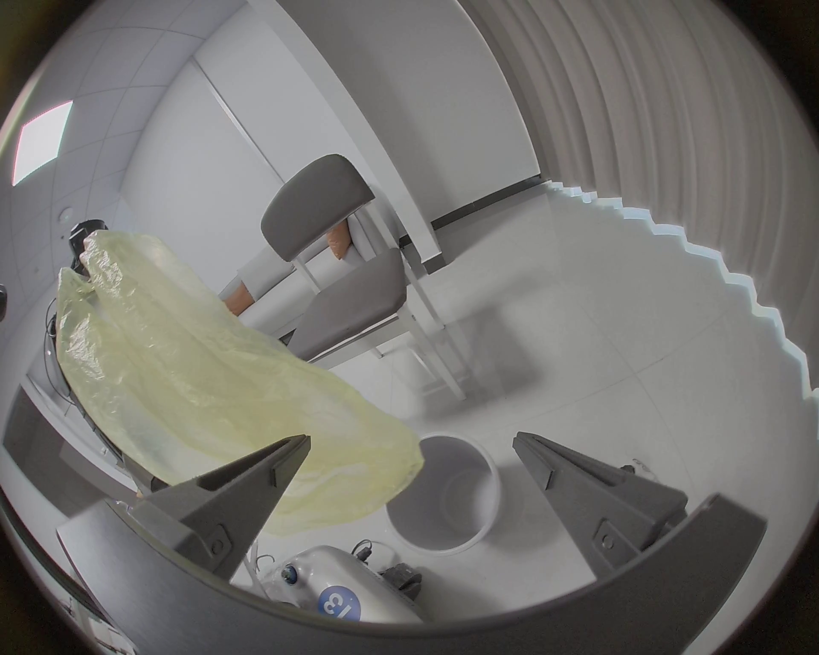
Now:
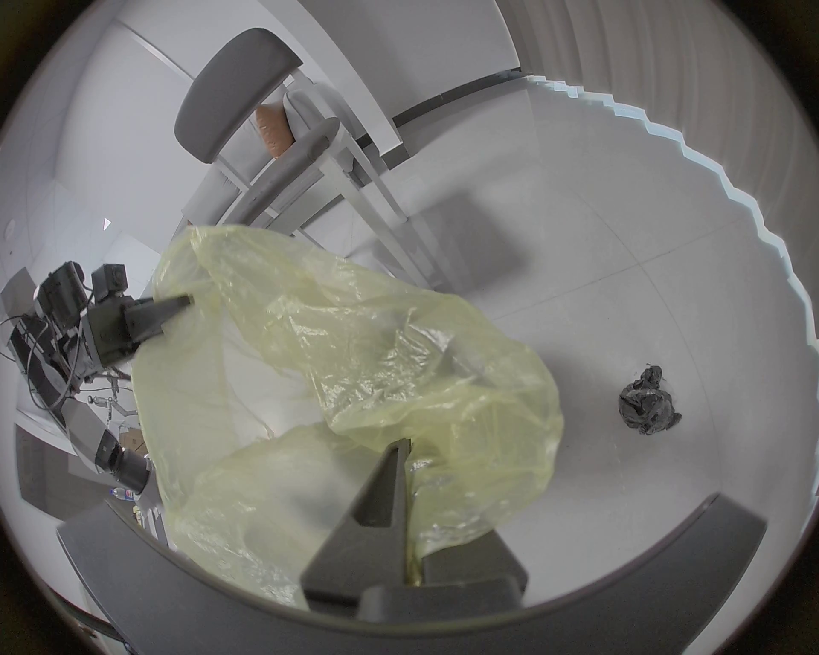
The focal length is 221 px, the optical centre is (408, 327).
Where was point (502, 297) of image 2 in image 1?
[522, 405]
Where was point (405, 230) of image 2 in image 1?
[442, 337]
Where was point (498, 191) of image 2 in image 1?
[522, 308]
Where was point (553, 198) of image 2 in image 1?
[567, 316]
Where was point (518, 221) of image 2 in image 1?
[537, 337]
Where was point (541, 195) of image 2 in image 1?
[556, 313]
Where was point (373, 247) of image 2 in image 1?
[411, 349]
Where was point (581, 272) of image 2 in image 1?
[586, 384]
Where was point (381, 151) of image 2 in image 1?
[423, 259]
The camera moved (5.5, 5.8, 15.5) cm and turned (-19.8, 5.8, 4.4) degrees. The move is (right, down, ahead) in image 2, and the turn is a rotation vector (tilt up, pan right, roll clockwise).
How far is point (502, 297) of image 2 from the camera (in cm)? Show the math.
In image 1: (522, 405)
Lens distortion: too large to triangulate
Estimated depth ≈ 48.5 cm
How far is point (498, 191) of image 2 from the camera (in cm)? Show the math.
In image 1: (522, 308)
Lens distortion: too large to triangulate
Estimated depth ≈ 61.8 cm
